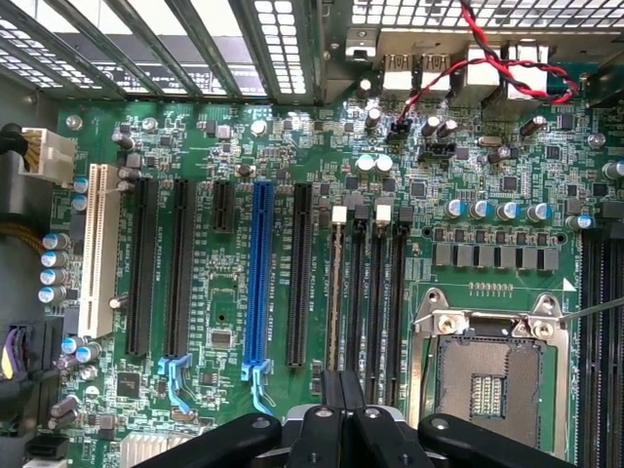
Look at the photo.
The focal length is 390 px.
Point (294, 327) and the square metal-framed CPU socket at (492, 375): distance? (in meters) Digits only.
0.101
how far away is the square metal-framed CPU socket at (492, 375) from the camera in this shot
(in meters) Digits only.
0.188
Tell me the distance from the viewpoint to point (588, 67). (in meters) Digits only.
0.182
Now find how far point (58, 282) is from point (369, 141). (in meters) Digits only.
0.177
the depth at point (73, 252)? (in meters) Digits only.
0.201
